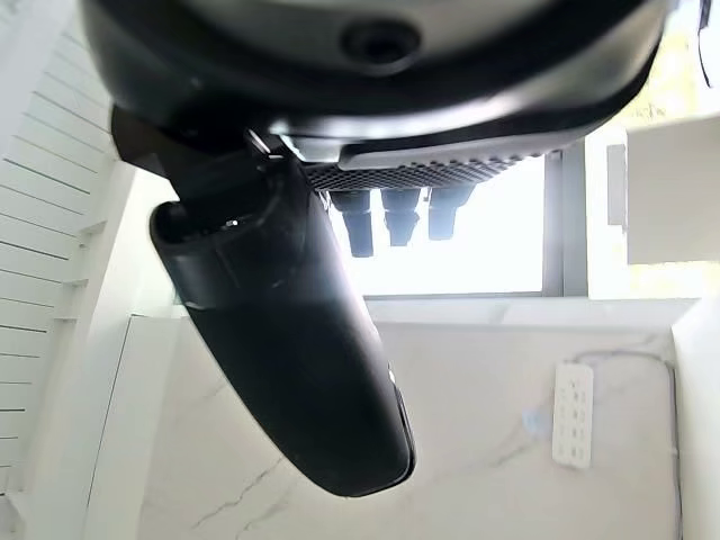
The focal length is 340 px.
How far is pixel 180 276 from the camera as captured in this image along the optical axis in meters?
0.066

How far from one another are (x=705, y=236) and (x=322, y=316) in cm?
62.2

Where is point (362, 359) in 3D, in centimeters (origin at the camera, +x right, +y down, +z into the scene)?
(0.1, 1.9, 8.4)

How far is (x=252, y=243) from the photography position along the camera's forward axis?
0.208 feet

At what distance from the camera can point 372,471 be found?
0.098m

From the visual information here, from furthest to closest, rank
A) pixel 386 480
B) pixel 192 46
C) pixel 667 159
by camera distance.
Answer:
pixel 667 159 > pixel 386 480 > pixel 192 46

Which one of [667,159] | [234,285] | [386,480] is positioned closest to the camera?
[234,285]

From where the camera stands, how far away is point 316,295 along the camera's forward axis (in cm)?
7.3

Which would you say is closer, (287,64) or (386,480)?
(287,64)

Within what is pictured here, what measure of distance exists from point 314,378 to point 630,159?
60.7 centimetres

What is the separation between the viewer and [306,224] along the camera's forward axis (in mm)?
69

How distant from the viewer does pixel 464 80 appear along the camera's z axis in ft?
0.160

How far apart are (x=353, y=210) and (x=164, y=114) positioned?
0.081 metres

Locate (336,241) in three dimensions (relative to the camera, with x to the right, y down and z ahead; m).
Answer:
(-0.005, -0.009, 0.077)

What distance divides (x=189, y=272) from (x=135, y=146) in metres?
0.024

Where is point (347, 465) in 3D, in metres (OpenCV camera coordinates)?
(-0.003, 0.051, 0.095)

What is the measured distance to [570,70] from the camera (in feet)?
0.153

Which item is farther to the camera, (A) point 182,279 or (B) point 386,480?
(B) point 386,480

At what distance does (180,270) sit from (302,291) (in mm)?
23

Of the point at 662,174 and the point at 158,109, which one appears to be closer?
the point at 158,109

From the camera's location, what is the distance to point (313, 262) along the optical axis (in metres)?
0.071

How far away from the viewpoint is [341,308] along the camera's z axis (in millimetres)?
77
